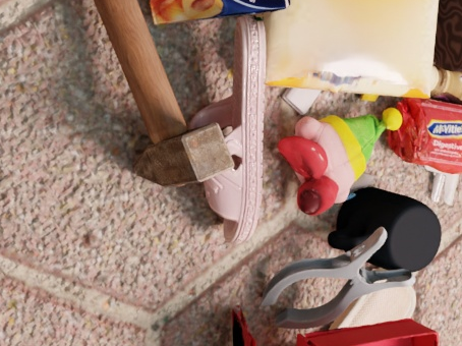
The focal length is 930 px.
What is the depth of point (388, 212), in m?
0.992
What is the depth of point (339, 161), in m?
0.956
